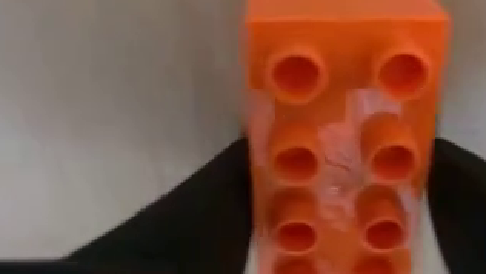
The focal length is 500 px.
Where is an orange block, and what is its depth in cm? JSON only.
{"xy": [343, 37], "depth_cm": 7.7}
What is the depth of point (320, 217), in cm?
9.1
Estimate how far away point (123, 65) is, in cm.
10.0
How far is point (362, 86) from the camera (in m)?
0.080
